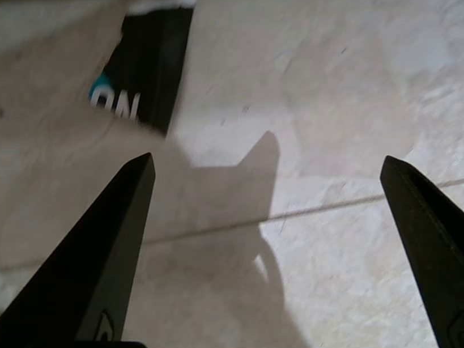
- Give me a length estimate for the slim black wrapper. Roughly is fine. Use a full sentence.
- The object referred to as the slim black wrapper is roughly 0.05 metres long.
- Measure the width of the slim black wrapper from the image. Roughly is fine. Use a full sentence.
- The slim black wrapper is approximately 0.03 metres in width.
